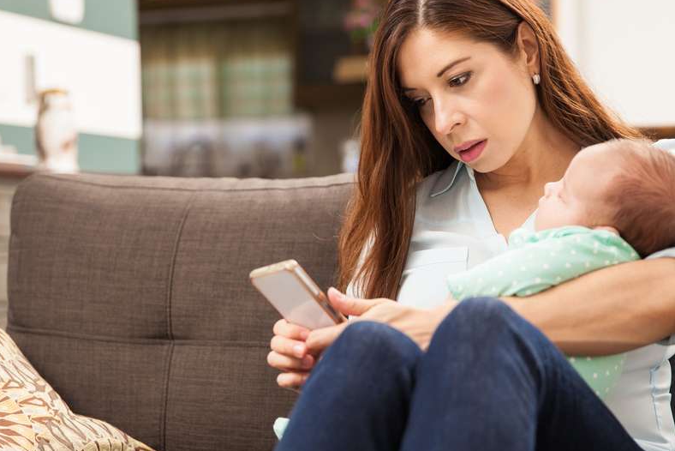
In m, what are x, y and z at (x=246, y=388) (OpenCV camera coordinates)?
(-0.17, 0.31, 1.78)

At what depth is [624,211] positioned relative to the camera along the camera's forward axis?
49.3 inches

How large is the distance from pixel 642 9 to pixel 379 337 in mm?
3666

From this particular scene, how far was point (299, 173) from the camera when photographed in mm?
7278

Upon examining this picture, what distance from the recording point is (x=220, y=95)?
302 inches

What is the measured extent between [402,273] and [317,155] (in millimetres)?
5618

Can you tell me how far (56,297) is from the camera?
1.90 m

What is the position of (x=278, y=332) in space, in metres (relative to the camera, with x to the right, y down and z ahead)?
(-0.09, 0.16, 1.38)

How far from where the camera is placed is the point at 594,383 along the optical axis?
1.24 m

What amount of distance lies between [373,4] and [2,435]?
5259 mm

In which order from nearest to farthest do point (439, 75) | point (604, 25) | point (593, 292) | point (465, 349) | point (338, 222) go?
1. point (465, 349)
2. point (593, 292)
3. point (439, 75)
4. point (338, 222)
5. point (604, 25)

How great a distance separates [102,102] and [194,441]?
3.28 meters

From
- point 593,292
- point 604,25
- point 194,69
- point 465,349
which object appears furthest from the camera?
point 194,69

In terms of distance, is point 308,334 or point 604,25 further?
point 604,25

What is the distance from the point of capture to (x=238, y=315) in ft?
5.93

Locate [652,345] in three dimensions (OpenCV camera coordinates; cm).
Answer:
(45, 17, 134)

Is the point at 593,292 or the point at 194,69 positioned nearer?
the point at 593,292

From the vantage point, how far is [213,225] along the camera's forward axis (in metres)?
1.88

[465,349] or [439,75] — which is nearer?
[465,349]

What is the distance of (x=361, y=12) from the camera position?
5.66 metres

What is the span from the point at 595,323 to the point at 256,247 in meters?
0.79

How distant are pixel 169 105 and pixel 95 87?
304cm

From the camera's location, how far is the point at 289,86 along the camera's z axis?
7485 mm
